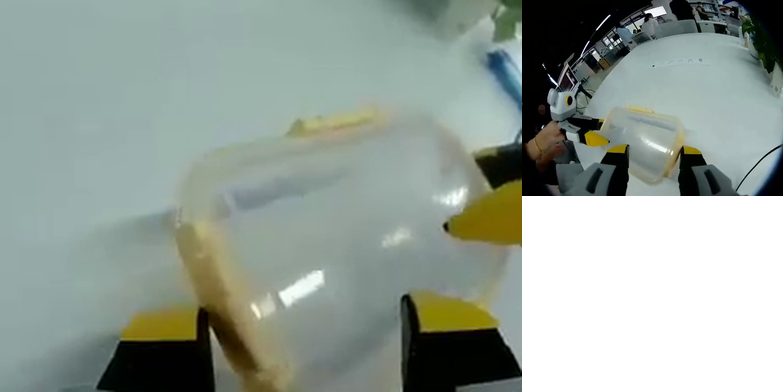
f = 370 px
What distance is point <462, 389> from the camera at? 5.9 cm, roughly.
What distance is there between point <389, 89> and point <342, 55>? Estimated: 5.9 cm.
Distance of point <321, 51> from the lens? Maybe 31.9 cm.
How much farther away does point <342, 55> sit than point <207, 68>? It's 8.7 cm farther away.
If I'm looking through this camera, how far away is point <332, 103>? Its depth is about 28.7 cm.
What's the distance from my viewpoint to point <389, 89>? 34.0 cm, roughly.
How much distance lies between point <207, 68> and point <261, 35>, point to point? They're about 7.4 cm apart.
I'd like the distance from the camera to point <261, 35>. Somewhere near 28.8 cm.
